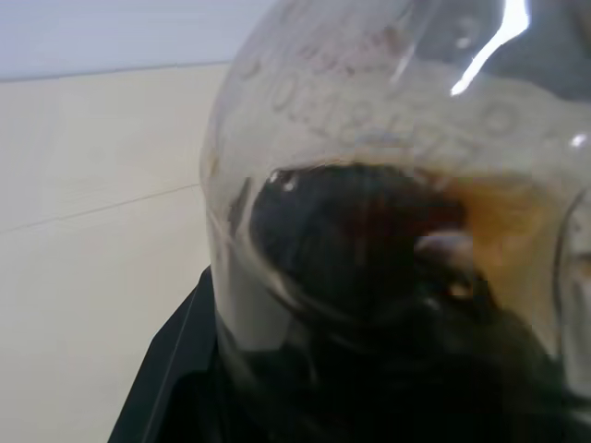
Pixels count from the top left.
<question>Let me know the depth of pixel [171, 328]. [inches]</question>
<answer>2.8</answer>
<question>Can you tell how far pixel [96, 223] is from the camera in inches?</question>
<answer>9.5</answer>
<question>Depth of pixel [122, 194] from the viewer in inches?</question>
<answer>10.6</answer>
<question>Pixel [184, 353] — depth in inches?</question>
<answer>2.6</answer>
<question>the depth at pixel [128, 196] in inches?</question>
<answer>10.6</answer>
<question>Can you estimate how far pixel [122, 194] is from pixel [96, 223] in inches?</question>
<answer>1.4</answer>
